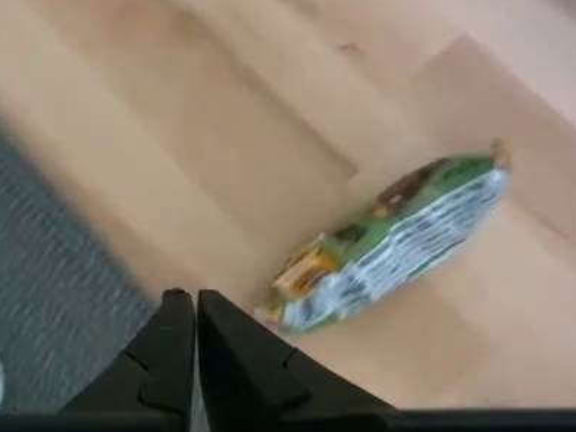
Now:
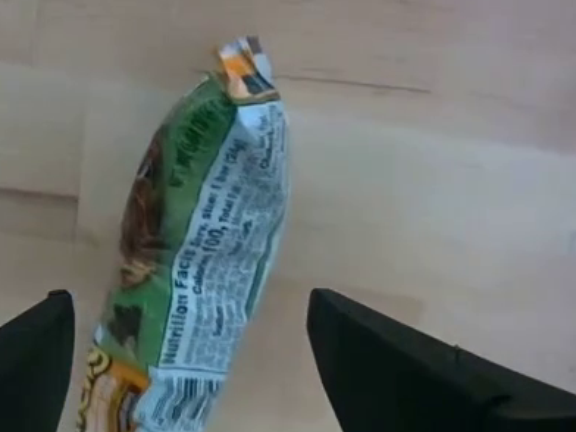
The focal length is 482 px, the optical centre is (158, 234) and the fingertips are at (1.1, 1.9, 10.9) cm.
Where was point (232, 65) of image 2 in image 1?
[501, 152]
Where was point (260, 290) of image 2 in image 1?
[422, 272]
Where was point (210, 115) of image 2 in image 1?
[479, 163]
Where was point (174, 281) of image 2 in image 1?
[391, 230]
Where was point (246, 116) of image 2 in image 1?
[494, 173]
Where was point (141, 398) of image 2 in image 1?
[331, 275]
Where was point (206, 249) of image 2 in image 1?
[418, 227]
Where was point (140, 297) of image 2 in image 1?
[370, 225]
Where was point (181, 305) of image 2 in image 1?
[385, 245]
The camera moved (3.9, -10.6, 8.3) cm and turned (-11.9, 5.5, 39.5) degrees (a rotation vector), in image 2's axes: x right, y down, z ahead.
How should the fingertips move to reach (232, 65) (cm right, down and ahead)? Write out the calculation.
Match in image 1: (501, 152)
Lens distortion: small
Corrected for the turn = (501, 152) rotated by (11.9, -5.5, -39.5) degrees = (302, -142)
Disparity in y = -142 - 65 = -207 px
Pixels from centre = -142 - 234 = -376 px
Depth = (focal length * move down - pixels from centre * move ahead) / disparity = (482 * (-10.6) - (-376) * 8.3) / (-207) = (-5109.2 - (-3120.8)) / (-207) = -1988.4 / (-207) = 9.6 cm
Right of the camera = (x - centre x) * depth / focal length = (232 - 158) * 9.6 / 482 = 1.5 cm
Down from the camera = (y - centre y) * depth / focal length = (65 - 234) * 9.6 / 482 = -3.4 cm
Offset = (right, down, depth) - fingertips = (1.5, -3.4, 9.6) - (1.1, 1.9, 10.9) = (0.4, -5.3, -1.3) cm
Would closing now pinch that exact spot? no
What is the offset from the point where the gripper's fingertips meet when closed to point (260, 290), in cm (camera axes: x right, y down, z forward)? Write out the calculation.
Match in image 1: (422, 272)
Lens distortion: small
Corrected for the turn = (422, 272) rotated by (11.9, -5.5, -39.5) degrees = (309, 18)
Disparity in y = 18 - 290 = -272 px
Pixels from centre = 18 - 234 = -216 px
Depth = (focal length * move down - pixels from centre * move ahead) / disparity = (482 * (-10.6) - (-216) * 8.3) / (-272) = (-5109.2 - (-1792.8)) / (-272) = -3316.4 / (-272) = 12.2 cm
Right of the camera = (x - centre x) * depth / focal length = (260 - 158) * 12.2 / 482 = 2.6 cm
Down from the camera = (y - centre y) * depth / focal length = (290 - 234) * 12.2 / 482 = 1.4 cm
Offset = (right, down, depth) - fingertips = (2.6, 1.4, 12.2) - (1.1, 1.9, 10.9) = (1.5, -0.5, 1.3) cm
Would closing now pinch that exact spot? maybe
